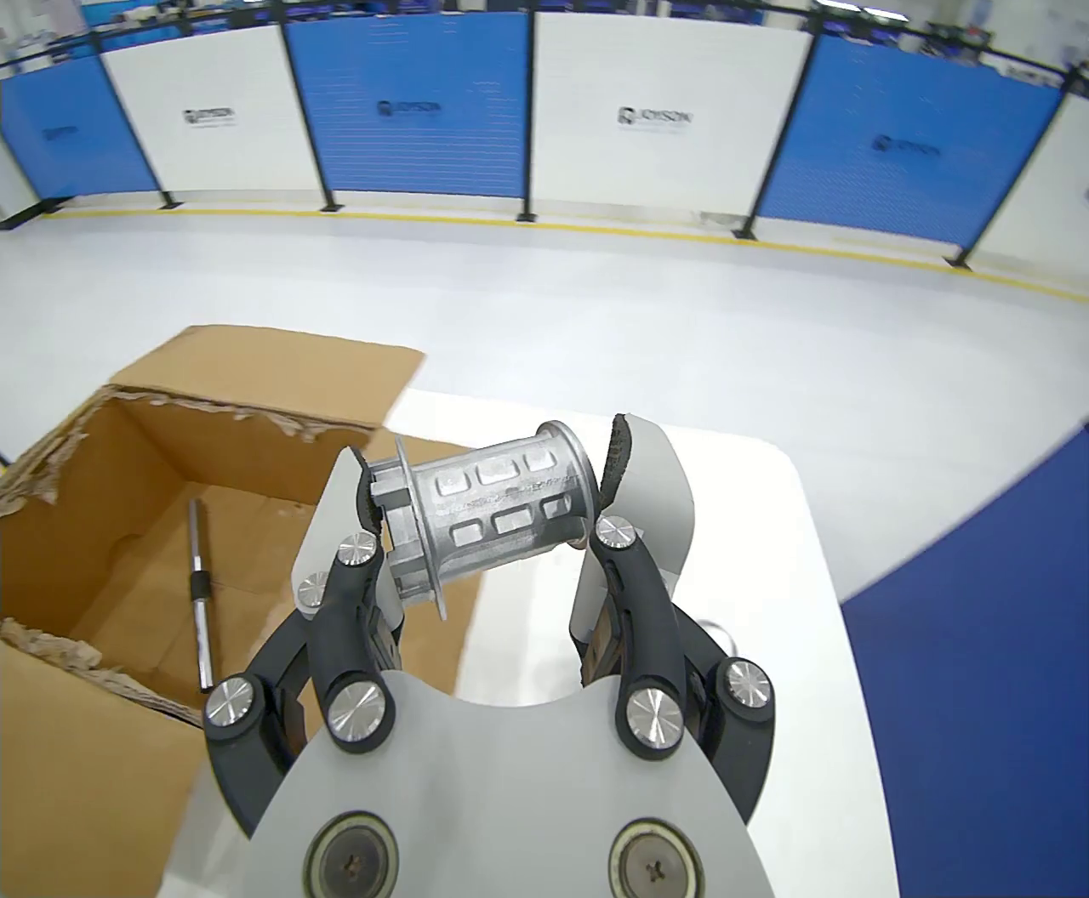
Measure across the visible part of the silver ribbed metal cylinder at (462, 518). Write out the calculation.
Actual span ≈ 7.7 cm
Edges: (390, 535), (596, 489)
Span in pixels = √((596 - 390)² + (535 - 489)²) = 211 px
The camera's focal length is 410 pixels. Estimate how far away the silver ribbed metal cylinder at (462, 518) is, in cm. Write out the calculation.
Distance = focal length × actual span / span in pixels = 410 × 7.7 / 211 = 15.0 cm
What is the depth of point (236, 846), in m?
0.290
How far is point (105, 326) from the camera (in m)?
1.902
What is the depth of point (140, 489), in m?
0.438
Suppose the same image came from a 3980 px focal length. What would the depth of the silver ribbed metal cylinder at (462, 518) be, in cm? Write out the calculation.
Distance = focal length × actual span / span in pixels = 3980 × 7.7 / 211 = 145.2 cm
